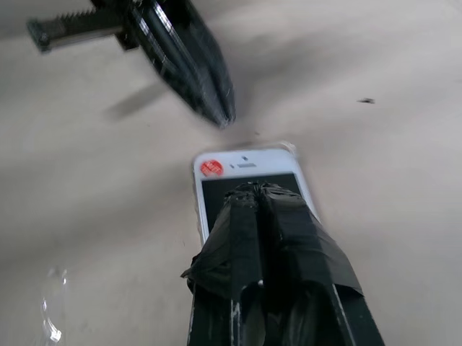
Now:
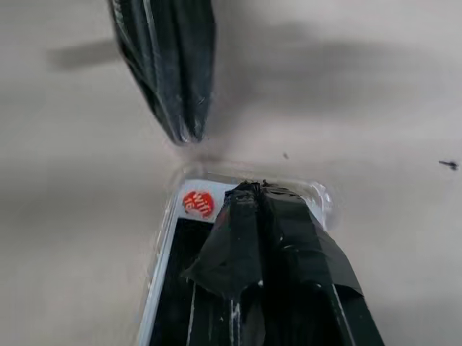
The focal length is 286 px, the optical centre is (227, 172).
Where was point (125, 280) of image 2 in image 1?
[181, 236]
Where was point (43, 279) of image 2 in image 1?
[130, 254]
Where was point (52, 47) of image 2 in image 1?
[69, 116]
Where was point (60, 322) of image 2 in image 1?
[152, 274]
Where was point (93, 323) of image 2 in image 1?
[172, 267]
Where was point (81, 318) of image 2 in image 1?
[164, 267]
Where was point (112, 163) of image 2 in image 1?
[143, 172]
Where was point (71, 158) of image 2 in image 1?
[115, 179]
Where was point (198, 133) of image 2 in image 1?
moved
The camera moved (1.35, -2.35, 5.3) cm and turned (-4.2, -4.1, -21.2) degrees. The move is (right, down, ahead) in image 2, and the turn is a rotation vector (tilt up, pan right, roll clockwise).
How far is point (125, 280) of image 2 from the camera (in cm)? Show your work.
Match in image 1: (181, 236)
Lens distortion: small
With the camera's turn undone = (181, 236) rotated by (4.2, 4.1, 21.2) degrees = (186, 197)
Parallax in y = 197 − 280 = -83 px
Pixels from centre = 197 − 172 = 25 px
Depth = (focal length × move down − pixels from centre × move ahead) / parallax = (286 × (-2.35) − 25 × 5.3) / (-83) = (-672.1 − 132.5) / (-83) = -804.6 / (-83) = 9.7 cm
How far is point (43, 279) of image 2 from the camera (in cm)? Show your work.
Match in image 1: (130, 254)
Lens distortion: small
With the camera's turn undone = (130, 254) rotated by (4.2, 4.1, 21.2) degrees = (135, 195)
Parallax in x = 135 − 43 = 92 px
Pixels from centre = 135 − 227 = -92 px
Depth = (focal length × move right − pixels from centre × move ahead) / parallax = (286 × 1.35 − (-92) × 5.3) / 92 = (386.1 − (-487.6)) / 92 = 873.7 / 92 = 9.5 cm
